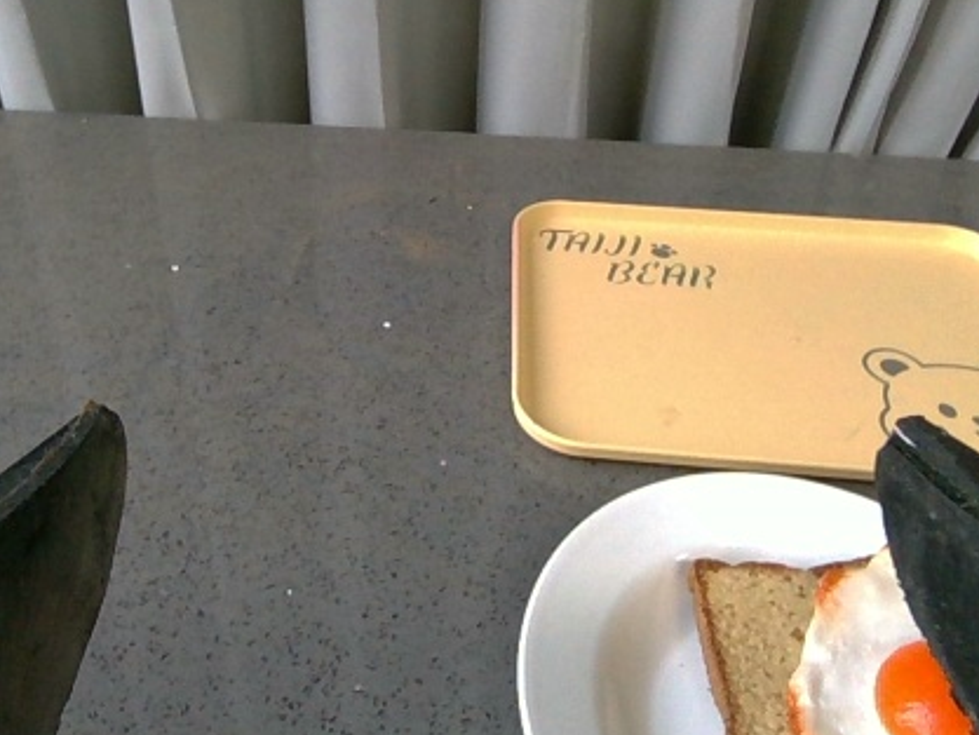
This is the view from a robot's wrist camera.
[INFO] the plate at <616, 705> horizontal offset from tool tip: 0.064 metres right
[INFO] camera range to the plate at <616, 705>: 0.328 metres
